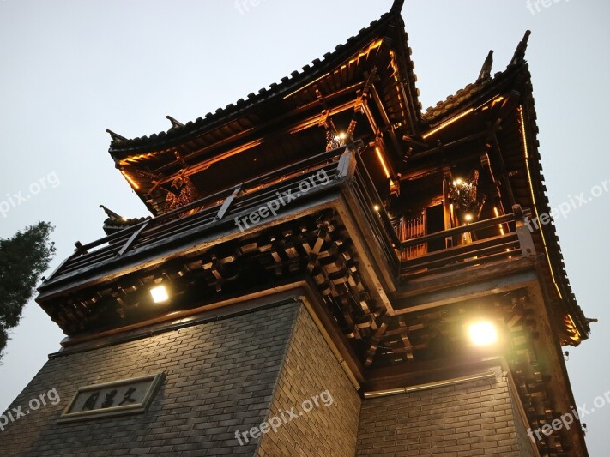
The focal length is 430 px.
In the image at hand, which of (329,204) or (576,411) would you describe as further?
(576,411)

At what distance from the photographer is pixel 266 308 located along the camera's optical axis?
242 inches

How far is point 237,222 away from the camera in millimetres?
6149

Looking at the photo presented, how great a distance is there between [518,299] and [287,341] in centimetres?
322

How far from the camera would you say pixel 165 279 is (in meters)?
6.97

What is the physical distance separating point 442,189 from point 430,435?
5.50 meters

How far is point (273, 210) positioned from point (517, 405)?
454 cm

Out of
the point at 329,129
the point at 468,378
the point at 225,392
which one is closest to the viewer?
the point at 225,392

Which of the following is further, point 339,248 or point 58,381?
point 58,381

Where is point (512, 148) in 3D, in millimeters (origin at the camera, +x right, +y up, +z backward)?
(4706, 1810, -9667)

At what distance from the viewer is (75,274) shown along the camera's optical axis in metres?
7.67

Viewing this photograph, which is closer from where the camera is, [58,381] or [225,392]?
[225,392]

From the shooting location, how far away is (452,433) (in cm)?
576

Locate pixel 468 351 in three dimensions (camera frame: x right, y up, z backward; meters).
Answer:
(2.48, -1.88, -6.49)

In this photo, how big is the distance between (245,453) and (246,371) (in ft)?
3.54

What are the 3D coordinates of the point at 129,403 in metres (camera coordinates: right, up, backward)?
(-2.42, -2.41, -5.87)

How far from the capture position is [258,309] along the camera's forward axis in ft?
20.4

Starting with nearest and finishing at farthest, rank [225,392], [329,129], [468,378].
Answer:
[225,392], [468,378], [329,129]

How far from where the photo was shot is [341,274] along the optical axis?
238 inches

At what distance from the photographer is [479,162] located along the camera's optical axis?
9.53 m

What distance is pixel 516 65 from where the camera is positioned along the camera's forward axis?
862cm

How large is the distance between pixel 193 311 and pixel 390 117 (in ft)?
19.8

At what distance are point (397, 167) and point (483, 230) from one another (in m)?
2.39
